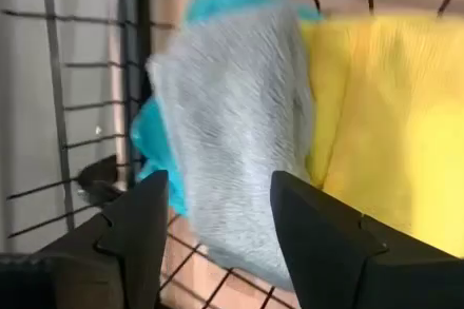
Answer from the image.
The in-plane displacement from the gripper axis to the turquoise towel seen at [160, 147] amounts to 3.3 centimeters to the left and 3.4 centimeters down.
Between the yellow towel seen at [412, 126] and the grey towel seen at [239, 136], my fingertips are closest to the grey towel.
